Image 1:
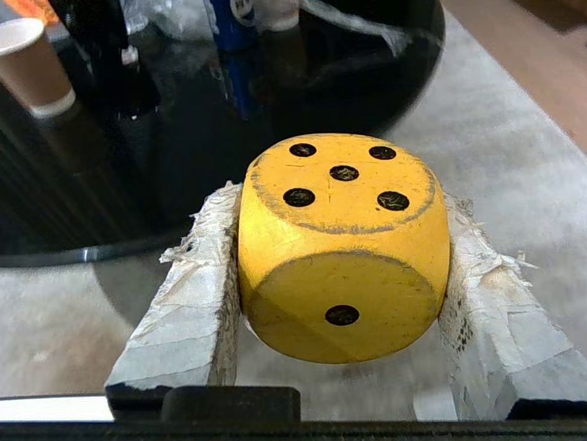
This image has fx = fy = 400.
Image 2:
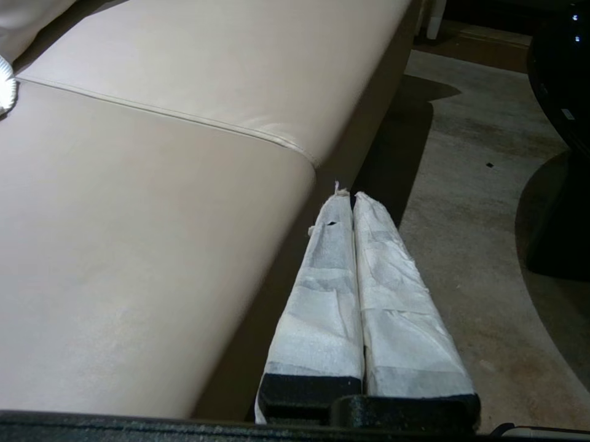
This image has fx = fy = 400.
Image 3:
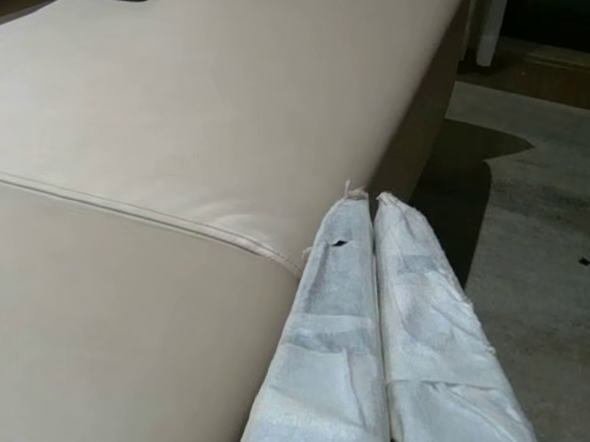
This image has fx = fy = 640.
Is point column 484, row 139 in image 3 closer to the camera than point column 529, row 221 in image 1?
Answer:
no
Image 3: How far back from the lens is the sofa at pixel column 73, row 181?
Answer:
0.540 m
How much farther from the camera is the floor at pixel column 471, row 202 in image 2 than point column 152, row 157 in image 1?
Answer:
0.563 m
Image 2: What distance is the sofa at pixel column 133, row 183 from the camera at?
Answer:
0.430 m
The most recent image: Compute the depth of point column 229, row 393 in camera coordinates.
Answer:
0.376 m
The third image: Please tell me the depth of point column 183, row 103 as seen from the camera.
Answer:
0.641 m
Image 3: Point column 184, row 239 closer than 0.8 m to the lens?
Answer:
yes
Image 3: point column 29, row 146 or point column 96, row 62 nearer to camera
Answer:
point column 29, row 146
